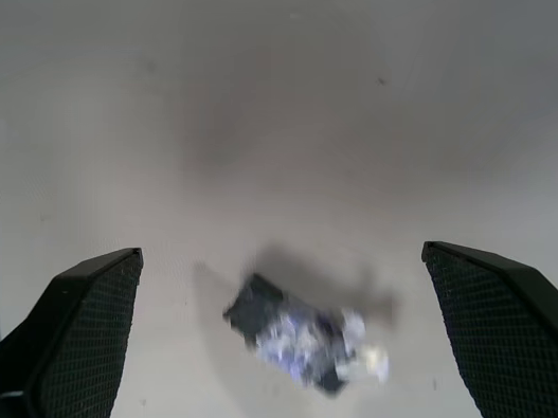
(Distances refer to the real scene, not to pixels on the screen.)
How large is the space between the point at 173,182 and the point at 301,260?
1.92 inches

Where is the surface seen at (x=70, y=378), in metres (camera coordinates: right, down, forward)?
(-0.032, 0.026, 0.060)

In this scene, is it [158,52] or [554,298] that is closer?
[554,298]

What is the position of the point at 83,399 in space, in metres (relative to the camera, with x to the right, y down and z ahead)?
(-0.031, 0.031, 0.064)

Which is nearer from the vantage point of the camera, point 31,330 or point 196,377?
point 31,330

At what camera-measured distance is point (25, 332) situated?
59mm

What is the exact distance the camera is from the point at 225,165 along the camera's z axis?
0.132 metres

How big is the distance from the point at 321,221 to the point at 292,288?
0.080ft

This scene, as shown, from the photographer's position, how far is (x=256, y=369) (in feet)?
0.477

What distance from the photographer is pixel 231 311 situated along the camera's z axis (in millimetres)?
141

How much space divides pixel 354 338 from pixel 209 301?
51mm

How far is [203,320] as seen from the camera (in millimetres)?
141

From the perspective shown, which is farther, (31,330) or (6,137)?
(6,137)

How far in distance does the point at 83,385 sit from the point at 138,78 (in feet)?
0.308

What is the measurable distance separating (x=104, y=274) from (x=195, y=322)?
70 mm

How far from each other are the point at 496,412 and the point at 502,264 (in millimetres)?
26

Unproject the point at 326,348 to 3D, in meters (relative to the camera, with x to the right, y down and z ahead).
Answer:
(0.016, 0.048, 0.143)

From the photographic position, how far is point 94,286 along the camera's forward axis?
7.1 cm

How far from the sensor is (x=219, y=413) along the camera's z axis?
0.485 feet

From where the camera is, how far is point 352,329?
142 millimetres

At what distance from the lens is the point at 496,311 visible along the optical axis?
7.6 centimetres
